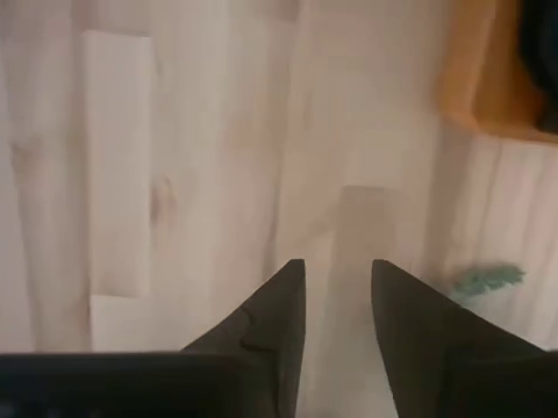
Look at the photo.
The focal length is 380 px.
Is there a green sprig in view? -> yep
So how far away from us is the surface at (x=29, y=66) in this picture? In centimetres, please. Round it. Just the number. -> 25
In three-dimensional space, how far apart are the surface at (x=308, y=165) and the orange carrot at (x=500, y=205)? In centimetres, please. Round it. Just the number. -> not in the image
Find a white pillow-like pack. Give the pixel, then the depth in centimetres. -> not found
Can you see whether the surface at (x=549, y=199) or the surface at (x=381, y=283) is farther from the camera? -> surface at (x=549, y=199)
